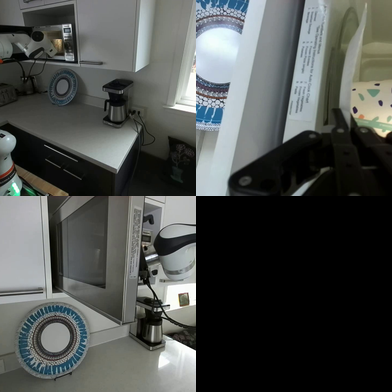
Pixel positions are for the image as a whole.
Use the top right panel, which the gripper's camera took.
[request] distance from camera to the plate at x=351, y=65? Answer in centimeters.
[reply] About 16.1 cm
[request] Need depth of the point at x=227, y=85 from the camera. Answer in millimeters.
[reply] About 572 mm
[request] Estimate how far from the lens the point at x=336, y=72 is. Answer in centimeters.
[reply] About 21.8 cm
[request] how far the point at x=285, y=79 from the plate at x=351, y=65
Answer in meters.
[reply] About 0.089 m
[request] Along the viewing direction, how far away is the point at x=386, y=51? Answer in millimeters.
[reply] About 439 mm
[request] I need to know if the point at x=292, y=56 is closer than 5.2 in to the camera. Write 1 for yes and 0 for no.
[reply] 0
